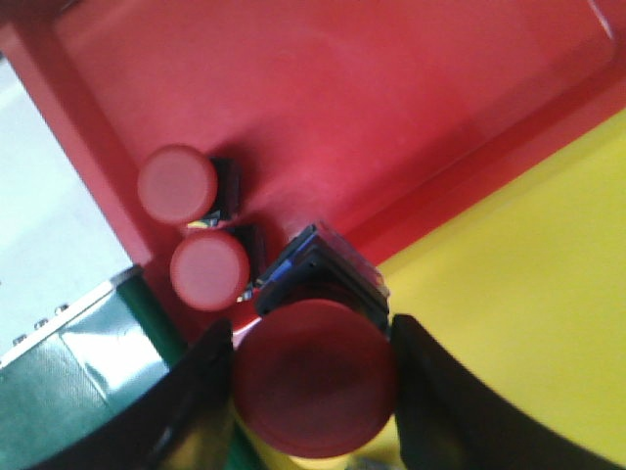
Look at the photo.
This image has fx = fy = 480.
Operator: quick check: point (210, 200) or point (496, 144) closer to cam?
Robot: Of point (210, 200) and point (496, 144), nearest the camera position is point (210, 200).
Operator: Say which is more distant from the camera: point (216, 158) or point (478, 439).
Robot: Ranking point (216, 158) and point (478, 439) by depth, the farther comes out as point (216, 158).
Operator: Is point (285, 133) more distant from the camera than 10 cm? Answer yes or no.
Robot: yes
Operator: Estimate the distance from the camera to point (588, 112).
Robot: Measured from the camera, point (588, 112) is 26.1 cm away.
